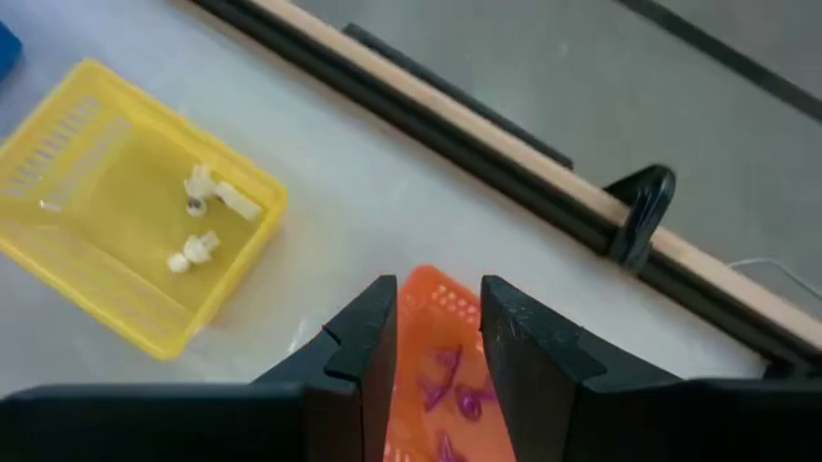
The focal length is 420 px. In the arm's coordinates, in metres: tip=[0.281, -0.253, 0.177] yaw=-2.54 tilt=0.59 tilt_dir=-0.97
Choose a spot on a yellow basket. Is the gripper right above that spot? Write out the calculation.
Yellow basket: pixel (100, 154)
Going straight down, the gripper lands at: (424, 317)
Error right in the picture ≈ -0.216 m
Error up in the picture ≈ 0.106 m
Picture right, in the arm's axes = (cos(yaw), sin(yaw)) = (cos(-2.54), sin(-2.54)) = (-0.824, -0.566)
Picture up, in the arm's axes = (-sin(yaw), cos(yaw)) = (0.566, -0.824)
Move = error right × picture right + error up × picture up = -0.216 × (-0.824, -0.566) + 0.106 × (0.566, -0.824) = (0.238, 0.035) m
Goal = tip + move = (0.281, -0.253) + (0.238, 0.035) = (0.519, -0.218) m
Length of the move = √(0.238² + 0.035²) = 0.241 m
Lined up (within 0.02 m)? 0.241 ≥ 0.02, so no
